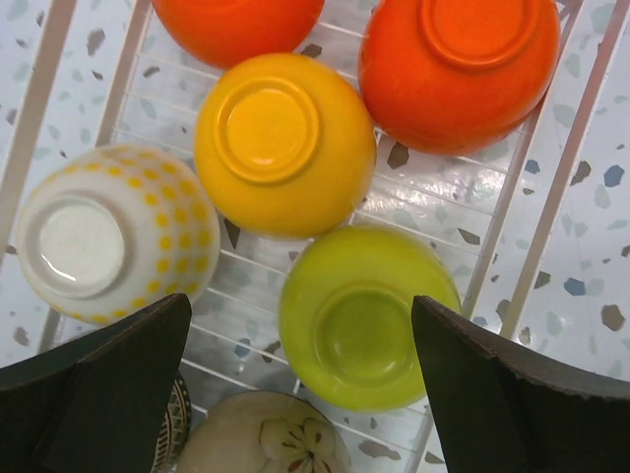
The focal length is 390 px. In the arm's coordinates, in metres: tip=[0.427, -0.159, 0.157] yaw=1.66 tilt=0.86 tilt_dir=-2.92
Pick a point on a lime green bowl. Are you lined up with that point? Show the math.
Lime green bowl: at (352, 285)
Spot straight below the gripper: (316, 289)
Error right in the image ≈ 0.018 m
Error up in the image ≈ 0.003 m
Image right, in the arm's axes = (cos(yaw), sin(yaw)) = (cos(1.66), sin(1.66)) = (-0.089, 0.996)
Image up, in the arm's axes = (-sin(yaw), cos(yaw)) = (-0.996, -0.089)
Move = error right × image right + error up × image up = 0.018 × (-0.089, 0.996) + 0.003 × (-0.996, -0.089) = (-0.005, 0.018) m
Goal = tip + move = (0.427, -0.159) + (-0.005, 0.018) = (0.422, -0.141) m
Distance to move = √((-0.005)² + 0.018²) = 0.019 m
Lined up (within 0.02 m)? 0.019 < 0.02, so yes
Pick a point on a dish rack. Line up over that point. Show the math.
Dish rack: at (454, 202)
Spot straight below the gripper: (316, 289)
Error right in the image ≈ 0.086 m
Error up in the image ≈ 0.054 m
Image right, in the arm's axes = (cos(yaw), sin(yaw)) = (cos(1.66), sin(1.66)) = (-0.089, 0.996)
Image up, in the arm's axes = (-sin(yaw), cos(yaw)) = (-0.996, -0.089)
Move = error right × image right + error up × image up = 0.086 × (-0.089, 0.996) + 0.054 × (-0.996, -0.089) = (-0.061, 0.081) m
Goal = tip + move = (0.427, -0.159) + (-0.061, 0.081) = (0.366, -0.078) m
Distance to move = √((-0.061)² + 0.081²) = 0.101 m
Lined up before the move (within 0.02 m)? 0.101 ≥ 0.02, so no
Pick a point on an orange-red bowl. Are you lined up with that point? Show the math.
Orange-red bowl: at (456, 71)
Spot straight below the gripper: (316, 289)
Error right in the image ≈ 0.067 m
Error up in the image ≈ 0.104 m
Image right, in the arm's axes = (cos(yaw), sin(yaw)) = (cos(1.66), sin(1.66)) = (-0.089, 0.996)
Image up, in the arm's axes = (-sin(yaw), cos(yaw)) = (-0.996, -0.089)
Move = error right × image right + error up × image up = 0.067 × (-0.089, 0.996) + 0.104 × (-0.996, -0.089) = (-0.110, 0.057) m
Goal = tip + move = (0.427, -0.159) + (-0.110, 0.057) = (0.317, -0.102) m
Distance to move = √((-0.110)² + 0.057²) = 0.124 m
Lined up (within 0.02 m)? 0.124 ≥ 0.02, so no
